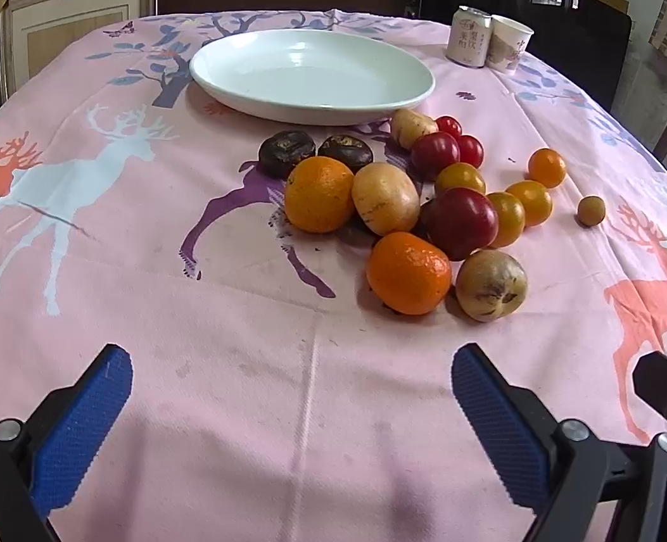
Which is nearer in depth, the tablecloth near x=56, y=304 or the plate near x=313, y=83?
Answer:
That's the tablecloth.
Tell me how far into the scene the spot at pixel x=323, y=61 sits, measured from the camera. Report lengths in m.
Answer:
It's about 0.432 meters away.
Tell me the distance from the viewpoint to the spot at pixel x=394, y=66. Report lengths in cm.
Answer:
The spot at pixel x=394, y=66 sits about 41.6 centimeters away.
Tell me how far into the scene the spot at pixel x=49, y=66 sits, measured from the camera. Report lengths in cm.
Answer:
I'd estimate 39.6 centimeters.
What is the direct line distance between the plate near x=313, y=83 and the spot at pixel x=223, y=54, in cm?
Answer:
approx 11.3 centimeters
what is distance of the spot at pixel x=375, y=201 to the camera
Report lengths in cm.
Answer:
Close to 20.0 centimeters.
